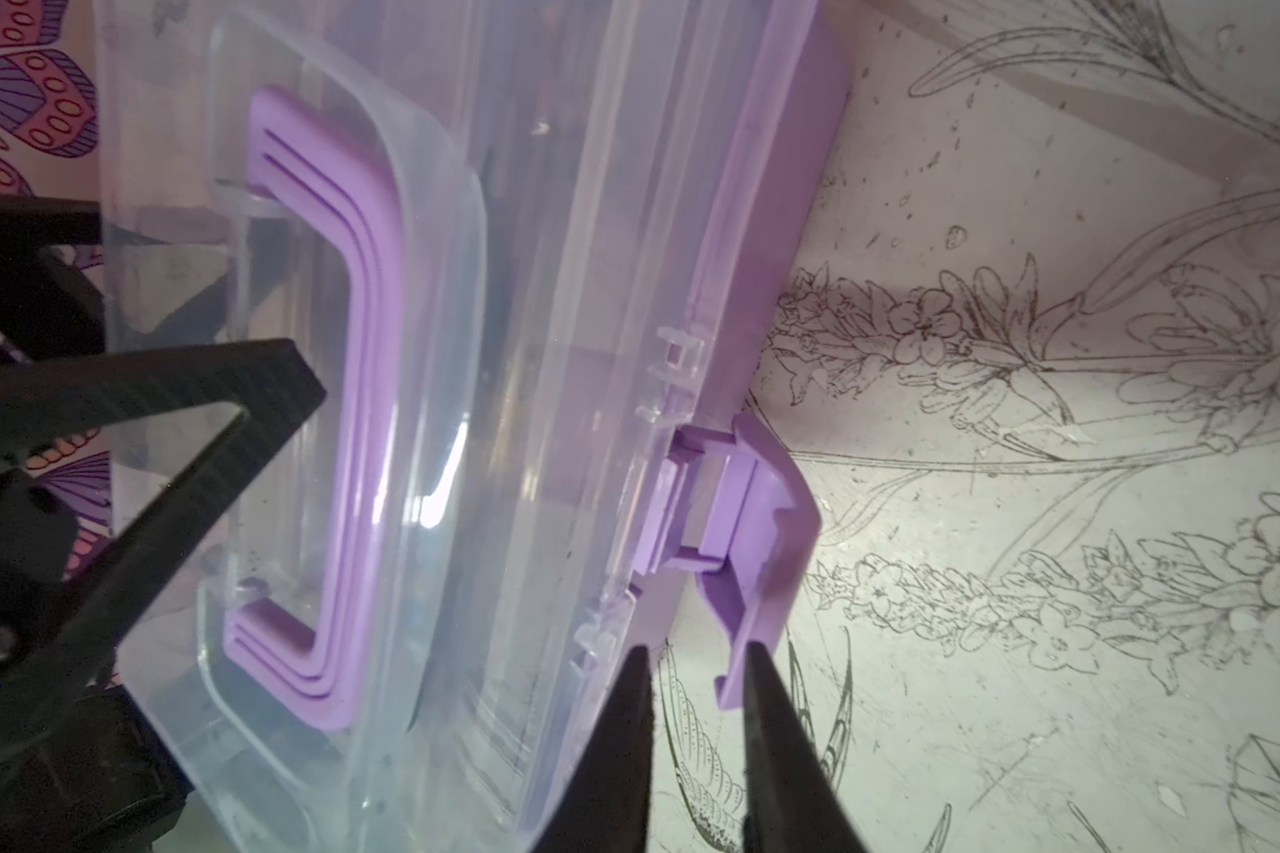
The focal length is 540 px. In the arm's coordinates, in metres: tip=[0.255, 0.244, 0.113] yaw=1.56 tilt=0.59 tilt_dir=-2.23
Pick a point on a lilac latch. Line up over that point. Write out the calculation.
Lilac latch: pixel (738, 516)
Where the gripper would land: (765, 590)
Offset right in the picture ≈ -0.011 m
Offset up in the picture ≈ 0.011 m
Picture right, in the arm's axes = (cos(yaw), sin(yaw)) = (cos(1.56), sin(1.56)) = (0.011, 1.000)
Picture up, in the arm's axes = (-sin(yaw), cos(yaw)) = (-1.000, 0.011)
Move = offset right · picture right + offset up · picture up = -0.011 · (0.011, 1.000) + 0.011 · (-1.000, 0.011) = (-0.011, -0.011) m
Target = tip + move = (0.255, 0.244) + (-0.011, -0.011) = (0.244, 0.233) m
Distance to move = √((-0.011)² + (-0.011)²) = 0.016 m
Lined up already (within 0.02 m)? 0.016 < 0.02, so yes
